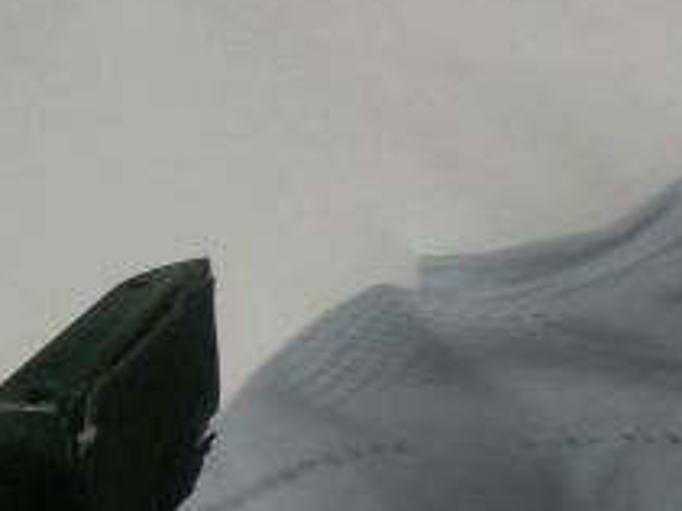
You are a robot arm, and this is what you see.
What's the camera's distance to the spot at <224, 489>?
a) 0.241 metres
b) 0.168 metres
b
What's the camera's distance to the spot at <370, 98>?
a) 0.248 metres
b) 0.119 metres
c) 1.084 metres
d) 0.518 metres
a
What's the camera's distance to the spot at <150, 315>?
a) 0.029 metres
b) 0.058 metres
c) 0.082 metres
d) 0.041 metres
c
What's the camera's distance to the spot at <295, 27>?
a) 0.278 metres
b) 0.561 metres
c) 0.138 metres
a
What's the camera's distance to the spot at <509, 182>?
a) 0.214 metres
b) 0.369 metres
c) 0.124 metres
a
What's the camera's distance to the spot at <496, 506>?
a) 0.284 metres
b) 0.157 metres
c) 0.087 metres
b
